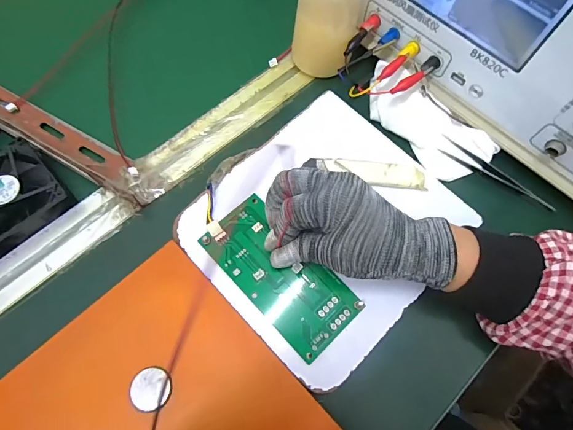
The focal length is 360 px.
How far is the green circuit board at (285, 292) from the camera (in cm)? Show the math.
Opposite edges: (221, 219), (337, 335)
Real span parallel to the image plane ≈ 13.6 cm
Span in the image = √((337 - 221)² + (335 - 219)²) = 164 px
Depth = focal length · real span / span in the image = 360 · 13.6 / 164 = 29.9 cm
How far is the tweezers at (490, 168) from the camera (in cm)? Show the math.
Opposite edges: (445, 139), (551, 205)
Real span parallel to the image plane ≈ 11.9 cm
Span in the image = √((551 - 445)² + (205 - 139)²) = 125 px
Depth = focal length · real span / span in the image = 360 · 11.9 / 125 = 34.3 cm
